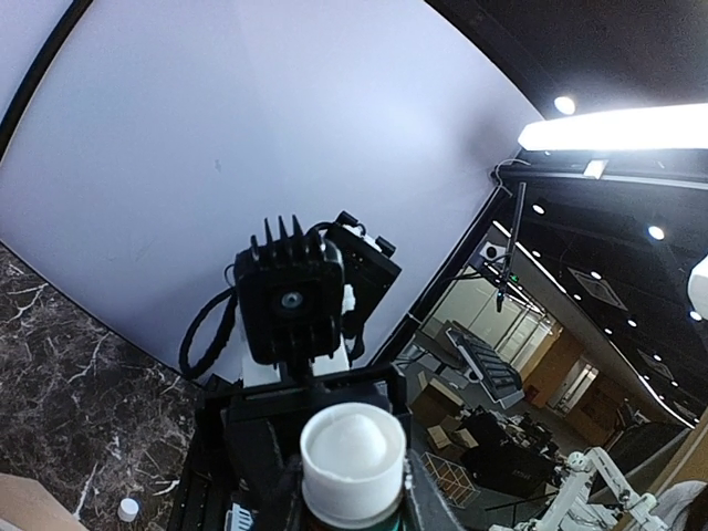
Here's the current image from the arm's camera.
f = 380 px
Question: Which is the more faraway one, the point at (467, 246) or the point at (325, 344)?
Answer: point at (467, 246)

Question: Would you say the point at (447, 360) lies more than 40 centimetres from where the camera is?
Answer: Yep

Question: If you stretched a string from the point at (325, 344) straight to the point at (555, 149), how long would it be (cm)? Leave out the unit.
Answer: 57.9

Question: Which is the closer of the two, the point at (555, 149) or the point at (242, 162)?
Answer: point at (555, 149)

